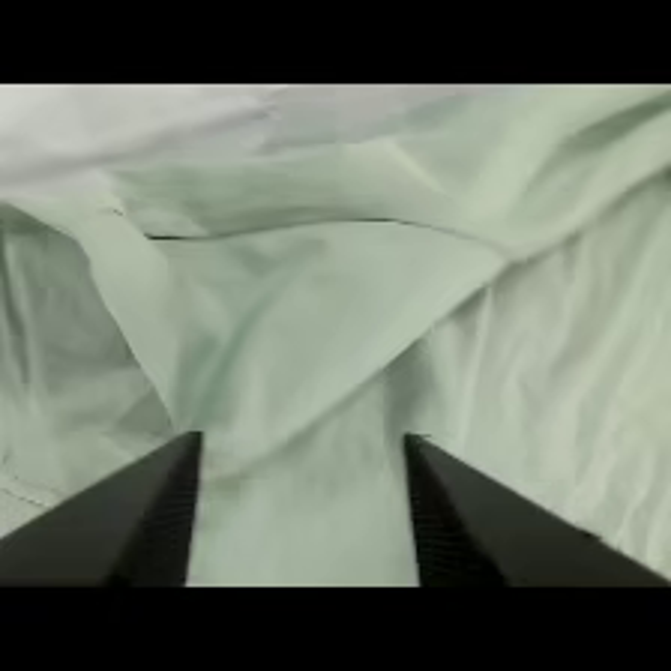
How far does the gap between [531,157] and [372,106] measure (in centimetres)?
9.9

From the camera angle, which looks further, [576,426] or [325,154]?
[576,426]

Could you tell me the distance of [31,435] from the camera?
29.9cm

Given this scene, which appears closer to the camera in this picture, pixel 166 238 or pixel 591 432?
pixel 166 238

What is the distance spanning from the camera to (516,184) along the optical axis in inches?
15.15

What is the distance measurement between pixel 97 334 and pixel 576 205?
0.27 metres

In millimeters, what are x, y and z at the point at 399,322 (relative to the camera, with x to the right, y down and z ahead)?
(44, -13, 360)

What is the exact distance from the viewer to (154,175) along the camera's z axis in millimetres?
305

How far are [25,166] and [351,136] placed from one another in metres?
0.15

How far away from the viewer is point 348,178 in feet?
1.12

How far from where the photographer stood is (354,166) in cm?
34.3

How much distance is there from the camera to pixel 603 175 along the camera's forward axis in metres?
0.41

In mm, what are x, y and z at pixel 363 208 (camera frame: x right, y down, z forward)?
(25, -68, 350)

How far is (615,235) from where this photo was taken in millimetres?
430

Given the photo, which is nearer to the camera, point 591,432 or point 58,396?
point 58,396

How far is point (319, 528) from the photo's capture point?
36.7 cm

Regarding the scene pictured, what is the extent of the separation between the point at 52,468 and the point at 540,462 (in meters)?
0.28

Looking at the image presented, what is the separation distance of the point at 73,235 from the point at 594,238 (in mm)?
294

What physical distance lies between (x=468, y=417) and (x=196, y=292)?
0.553ft

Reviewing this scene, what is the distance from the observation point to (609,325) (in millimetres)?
437

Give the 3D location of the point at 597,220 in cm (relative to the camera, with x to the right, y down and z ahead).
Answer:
(16.7, -7.5, 42.1)
